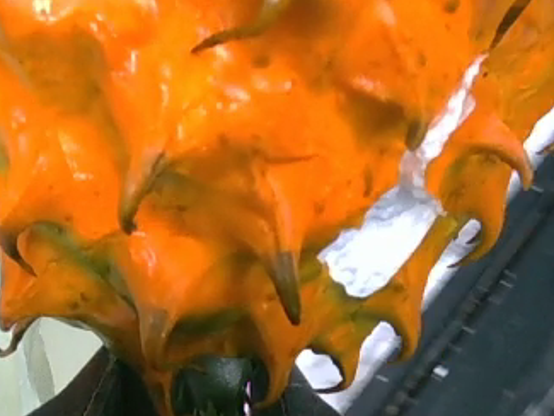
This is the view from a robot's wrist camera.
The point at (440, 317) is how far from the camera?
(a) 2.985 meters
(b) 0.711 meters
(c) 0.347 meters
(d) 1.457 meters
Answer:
c
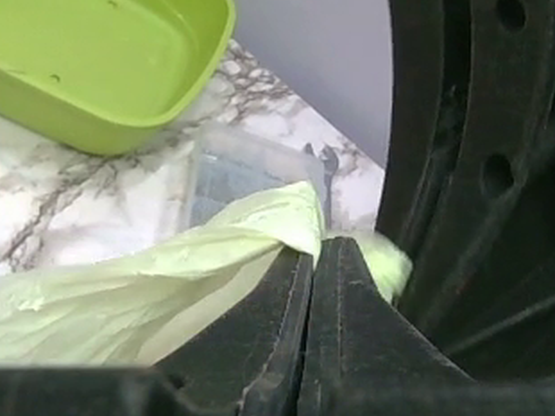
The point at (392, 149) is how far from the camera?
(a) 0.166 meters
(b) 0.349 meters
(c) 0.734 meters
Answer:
a
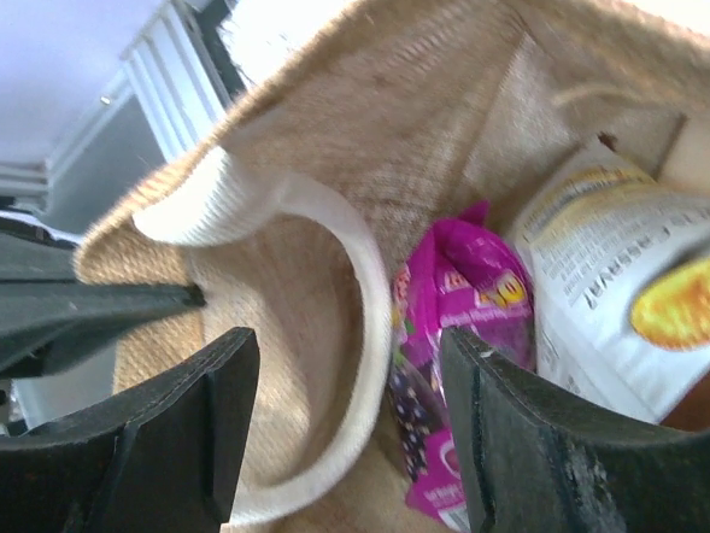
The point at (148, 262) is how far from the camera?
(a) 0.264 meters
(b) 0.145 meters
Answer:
b
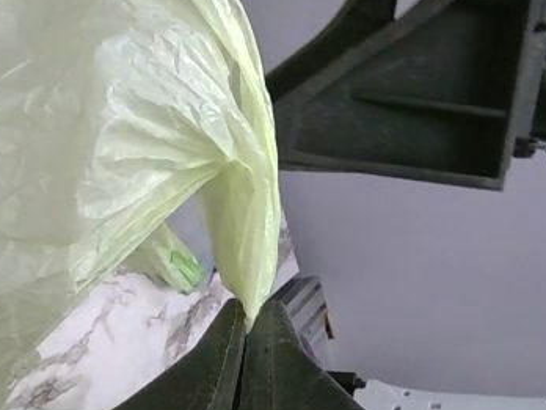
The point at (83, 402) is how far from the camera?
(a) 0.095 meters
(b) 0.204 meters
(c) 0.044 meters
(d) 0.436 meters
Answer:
d
